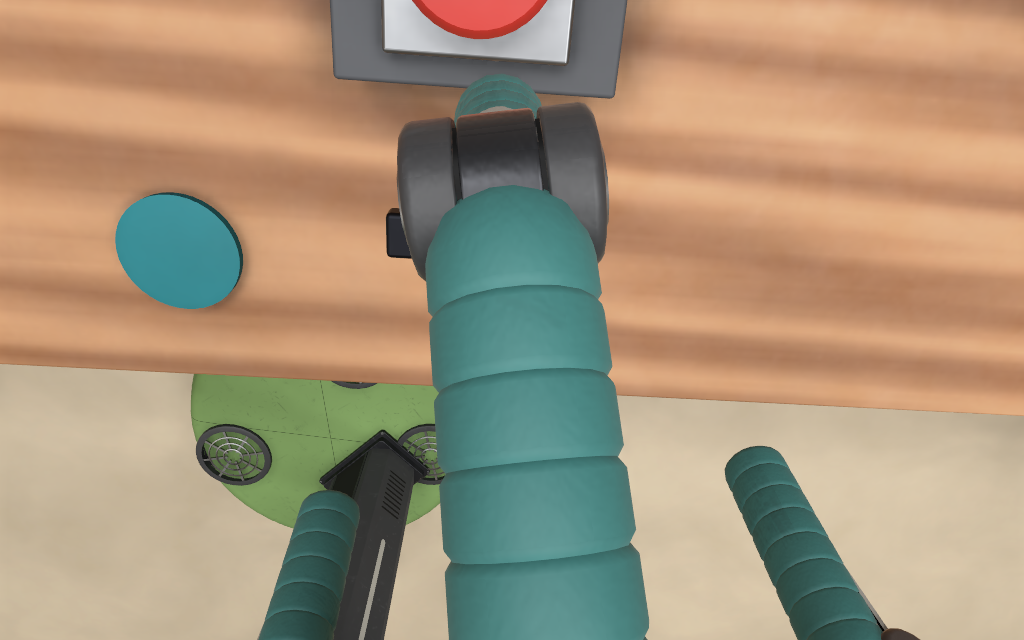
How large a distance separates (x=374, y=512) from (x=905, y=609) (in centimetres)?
156.4

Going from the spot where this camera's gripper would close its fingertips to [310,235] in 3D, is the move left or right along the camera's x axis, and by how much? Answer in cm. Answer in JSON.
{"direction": "left", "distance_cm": 11.5}

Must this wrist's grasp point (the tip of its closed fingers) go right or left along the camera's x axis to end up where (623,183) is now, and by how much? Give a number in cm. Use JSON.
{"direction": "right", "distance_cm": 5.6}

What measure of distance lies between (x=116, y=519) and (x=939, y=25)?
181.1cm

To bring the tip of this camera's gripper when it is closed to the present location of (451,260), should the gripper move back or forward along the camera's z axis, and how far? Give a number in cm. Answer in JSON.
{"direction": "back", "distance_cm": 8.7}

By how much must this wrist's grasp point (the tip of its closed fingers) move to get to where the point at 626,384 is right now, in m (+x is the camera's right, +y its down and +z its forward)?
(0.068, 0.025, 0.254)

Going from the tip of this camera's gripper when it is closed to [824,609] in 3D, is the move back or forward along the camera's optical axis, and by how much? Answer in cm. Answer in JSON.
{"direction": "back", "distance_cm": 2.2}

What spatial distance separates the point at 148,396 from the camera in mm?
1374

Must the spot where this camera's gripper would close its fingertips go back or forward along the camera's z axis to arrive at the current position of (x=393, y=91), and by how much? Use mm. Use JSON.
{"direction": "forward", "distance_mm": 179}

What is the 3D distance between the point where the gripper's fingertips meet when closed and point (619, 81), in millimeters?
229

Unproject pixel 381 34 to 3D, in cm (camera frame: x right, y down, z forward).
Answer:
(-5.3, -11.7, 25.4)

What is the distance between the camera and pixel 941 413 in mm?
1427

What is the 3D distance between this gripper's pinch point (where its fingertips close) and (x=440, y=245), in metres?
0.09

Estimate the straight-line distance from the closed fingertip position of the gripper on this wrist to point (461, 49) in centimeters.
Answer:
17.2

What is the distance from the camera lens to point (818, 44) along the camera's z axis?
11.98 inches

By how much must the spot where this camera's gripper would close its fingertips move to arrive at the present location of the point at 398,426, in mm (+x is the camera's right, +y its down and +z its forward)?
(-210, 179, 998)

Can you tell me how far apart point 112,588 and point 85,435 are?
0.49 metres

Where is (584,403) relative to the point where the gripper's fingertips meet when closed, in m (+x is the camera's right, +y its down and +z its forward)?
(0.001, -0.009, -0.090)

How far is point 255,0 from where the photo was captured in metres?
0.29

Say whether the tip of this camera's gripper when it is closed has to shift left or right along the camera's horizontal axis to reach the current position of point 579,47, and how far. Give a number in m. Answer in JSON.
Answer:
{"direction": "right", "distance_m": 0.024}
